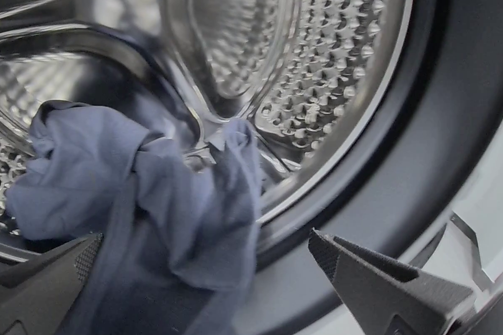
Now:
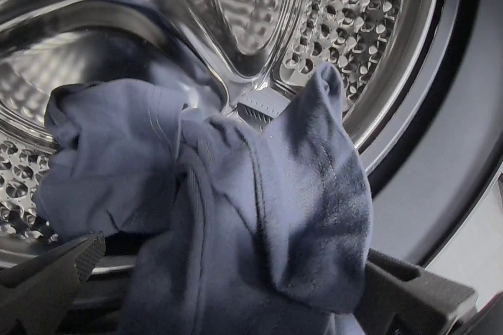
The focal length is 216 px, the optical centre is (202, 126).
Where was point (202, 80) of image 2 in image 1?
[180, 116]
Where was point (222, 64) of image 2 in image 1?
[201, 103]
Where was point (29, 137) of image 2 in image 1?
[13, 135]
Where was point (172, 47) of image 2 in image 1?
[156, 83]
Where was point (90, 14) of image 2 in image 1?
[88, 41]
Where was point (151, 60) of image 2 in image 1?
[136, 91]
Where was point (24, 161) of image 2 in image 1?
[4, 157]
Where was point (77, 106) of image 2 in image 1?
[58, 123]
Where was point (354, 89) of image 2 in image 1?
[316, 147]
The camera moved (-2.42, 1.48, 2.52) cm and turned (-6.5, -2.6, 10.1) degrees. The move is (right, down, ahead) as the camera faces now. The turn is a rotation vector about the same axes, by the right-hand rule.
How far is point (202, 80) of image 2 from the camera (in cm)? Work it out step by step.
Match in image 1: (180, 116)
Lens distortion: small
With the camera's turn undone = (180, 116) rotated by (6.5, 2.6, -10.1) degrees = (186, 95)
Disparity in x = 186 - 202 = -16 px
Pixels from centre = 186 - 202 = -16 px
Depth = (focal length * move right - pixels from centre * move ahead) / disparity = (216 * (-2.42) - (-16) * 2.52) / (-16) = (-522.72 - (-40.32)) / (-16) = -482.4 / (-16) = 30.1 cm
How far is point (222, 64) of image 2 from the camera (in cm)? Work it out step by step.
Match in image 1: (201, 103)
Lens distortion: small
With the camera's turn undone = (201, 103) rotated by (6.5, 2.6, -10.1) degrees = (205, 78)
Disparity in x = 205 - 222 = -17 px
Pixels from centre = 205 - 202 = 3 px
Depth = (focal length * move right - pixels from centre * move ahead) / disparity = (216 * (-2.42) - 3 * 2.52) / (-17) = (-522.72 - 7.56) / (-17) = -530.28 / (-17) = 31.2 cm
